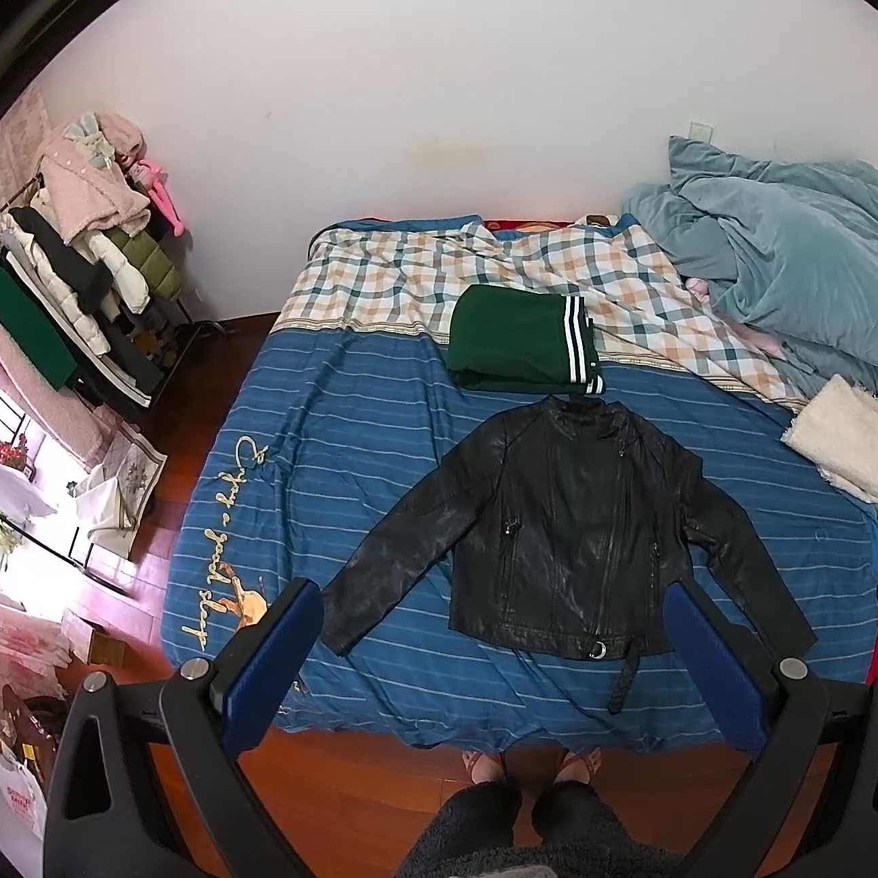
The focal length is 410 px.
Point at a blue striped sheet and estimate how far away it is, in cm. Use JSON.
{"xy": [367, 419], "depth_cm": 83.9}
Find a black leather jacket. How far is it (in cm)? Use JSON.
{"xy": [576, 521], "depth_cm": 70.9}
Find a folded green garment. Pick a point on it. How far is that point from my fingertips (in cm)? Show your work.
Where the fingertips would meet: pixel (489, 566), depth ~ 13.1 cm
Folded green garment: pixel (522, 338), depth ~ 83.7 cm
Ahead = object depth - fingertip depth = 83.7 - 13.1 = 70.6 cm
Right of the fingertips ~ 6.8 cm
Down from the fingertips ~ -28.5 cm
Total distance = sqrt(ahead**2 + right**2 + down**2) = sqrt(70.6**2 + 6.8**2 + (-28.5)**2) = 76.4 cm
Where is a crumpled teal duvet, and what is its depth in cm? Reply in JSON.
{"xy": [819, 271], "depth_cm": 62.2}
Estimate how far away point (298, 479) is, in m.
0.775
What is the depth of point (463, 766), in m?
0.850
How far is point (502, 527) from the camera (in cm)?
71.1
